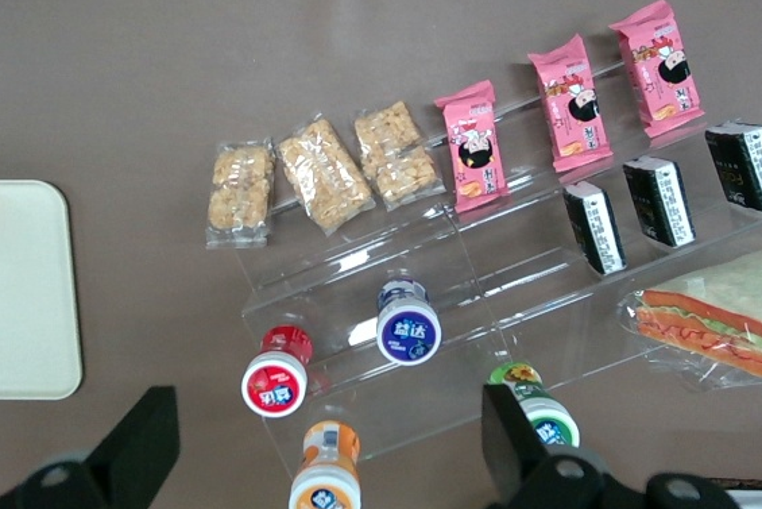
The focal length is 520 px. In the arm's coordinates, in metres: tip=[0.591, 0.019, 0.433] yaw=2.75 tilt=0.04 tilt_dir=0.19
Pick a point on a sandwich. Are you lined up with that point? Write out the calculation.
Sandwich: at (726, 312)
Going straight down, the gripper lands at: (370, 207)
Error right in the image ~ 0.262 m
Error up in the image ~ -0.057 m
Image right, in the arm's axes = (cos(yaw), sin(yaw)) = (cos(2.75), sin(2.75)) = (-0.924, 0.382)
Image up, in the arm's axes = (-sin(yaw), cos(yaw)) = (-0.382, -0.924)
Move = error right * image right + error up * image up = 0.262 * (-0.924, 0.382) + (-0.057) * (-0.382, -0.924) = (-0.220, 0.153) m
New position = tip + move = (0.591, 0.019) + (-0.220, 0.153) = (0.371, 0.172) m
Distance to move = sqrt((-0.220)**2 + 0.153**2) = 0.268 m
Lined up (within 0.02 m)? 0.268 >= 0.02, so no
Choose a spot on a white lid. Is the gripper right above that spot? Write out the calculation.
White lid: at (275, 358)
Going straight down, the gripper lands at: (370, 207)
Error right in the image ~ -0.080 m
Error up in the image ~ -0.112 m
Image right, in the arm's axes = (cos(yaw), sin(yaw)) = (cos(2.75), sin(2.75)) = (-0.924, 0.382)
Image up, in the arm's axes = (-sin(yaw), cos(yaw)) = (-0.382, -0.924)
Move = error right * image right + error up * image up = -0.080 * (-0.924, 0.382) + (-0.112) * (-0.382, -0.924) = (0.117, 0.073) m
New position = tip + move = (0.591, 0.019) + (0.117, 0.073) = (0.708, 0.092) m
Distance to move = sqrt(0.117**2 + 0.073**2) = 0.138 m
Lined up (within 0.02 m)? 0.138 >= 0.02, so no
